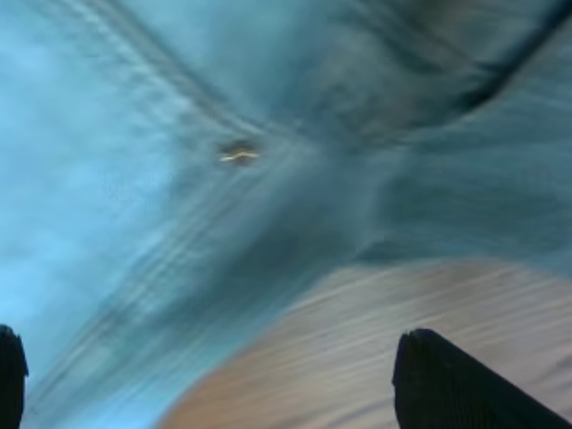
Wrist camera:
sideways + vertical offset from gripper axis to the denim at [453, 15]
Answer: 6.8 cm to the right and 3.8 cm up in the gripper frame.
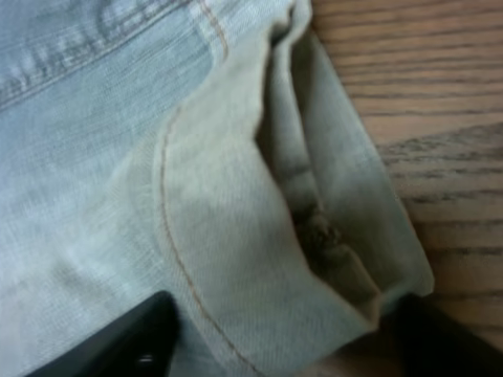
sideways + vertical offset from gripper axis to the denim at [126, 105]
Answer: 6.5 cm to the left and 4.4 cm up in the gripper frame.
